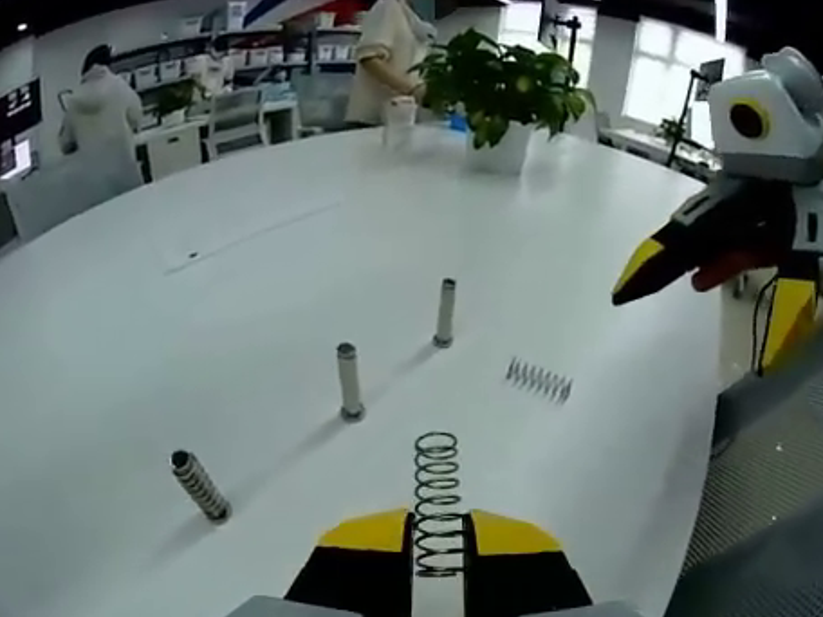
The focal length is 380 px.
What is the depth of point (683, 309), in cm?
41.5
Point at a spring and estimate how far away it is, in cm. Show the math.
Position in the image: (529, 376)
Endpoints: (510, 368), (570, 393)
Span in the image = √((570 − 510)² + (393 − 368)²) = 65 px
Real span ≈ 5.2 cm
Depth = focal length × real span / span in the image = 380 × 5.2 / 65 = 30.4 cm
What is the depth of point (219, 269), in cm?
38.9
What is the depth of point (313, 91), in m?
2.029
